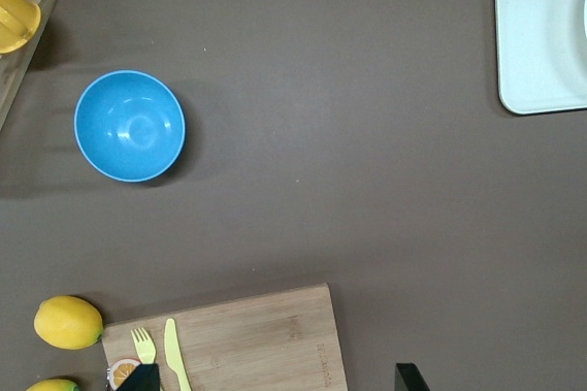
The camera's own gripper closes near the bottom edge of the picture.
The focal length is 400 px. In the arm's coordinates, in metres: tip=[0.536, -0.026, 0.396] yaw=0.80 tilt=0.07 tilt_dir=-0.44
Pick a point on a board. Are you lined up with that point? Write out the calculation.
Board: at (259, 371)
Spot straight below the gripper: (290, 222)
Error right in the image ~ -0.049 m
Error up in the image ~ -0.212 m
Image right, in the arm's axes = (cos(yaw), sin(yaw)) = (cos(0.80), sin(0.80)) = (0.697, 0.717)
Image up, in the arm's axes = (-sin(yaw), cos(yaw)) = (-0.717, 0.697)
Move = error right * image right + error up * image up = -0.049 * (0.697, 0.717) + (-0.212) * (-0.717, 0.697) = (0.118, -0.183) m
Goal = tip + move = (0.536, -0.026) + (0.118, -0.183) = (0.654, -0.209) m
Length of the move = sqrt(0.118**2 + (-0.183)**2) = 0.218 m
Lined up (within 0.02 m)? 0.218 >= 0.02, so no
